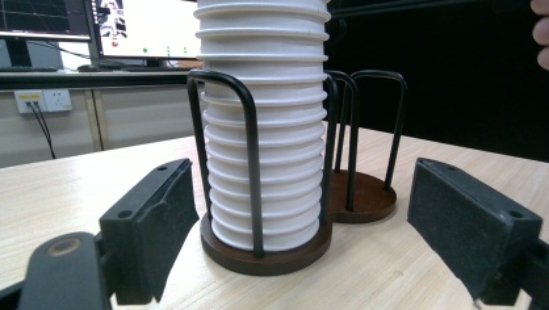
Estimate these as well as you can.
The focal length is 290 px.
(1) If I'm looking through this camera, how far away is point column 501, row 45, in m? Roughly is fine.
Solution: 0.76 m
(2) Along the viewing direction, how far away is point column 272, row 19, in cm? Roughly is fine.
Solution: 15 cm
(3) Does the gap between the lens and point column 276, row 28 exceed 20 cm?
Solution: nope
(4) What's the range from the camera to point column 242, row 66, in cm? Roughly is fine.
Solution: 16 cm
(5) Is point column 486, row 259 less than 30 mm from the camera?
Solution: nope
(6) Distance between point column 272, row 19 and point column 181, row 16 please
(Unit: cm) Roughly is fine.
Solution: 178 cm
